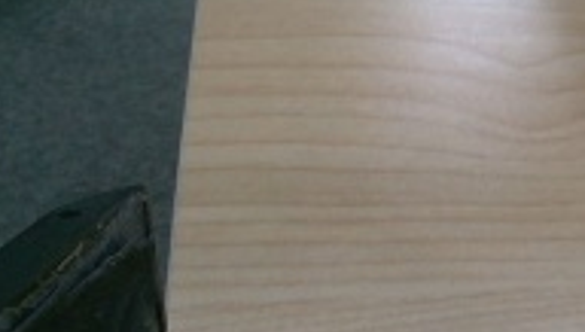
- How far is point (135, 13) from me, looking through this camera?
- Around 124.4 cm
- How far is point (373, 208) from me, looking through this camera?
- Around 15.1 cm
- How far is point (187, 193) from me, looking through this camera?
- Around 15.5 cm
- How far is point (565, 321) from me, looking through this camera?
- Around 13.0 cm
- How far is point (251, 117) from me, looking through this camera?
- Around 17.0 cm
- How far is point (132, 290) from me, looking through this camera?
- Around 8.5 cm
